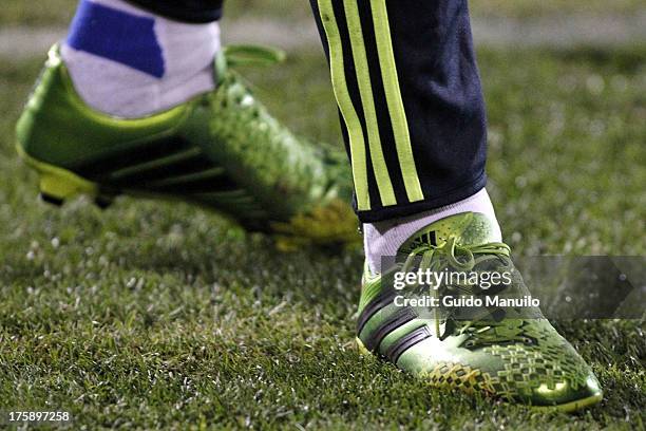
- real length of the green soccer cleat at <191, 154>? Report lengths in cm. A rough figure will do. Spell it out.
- Thirty centimetres.
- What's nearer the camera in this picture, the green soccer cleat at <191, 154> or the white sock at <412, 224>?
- The white sock.
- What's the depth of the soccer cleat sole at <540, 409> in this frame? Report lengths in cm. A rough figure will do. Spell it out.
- One hundred two centimetres.
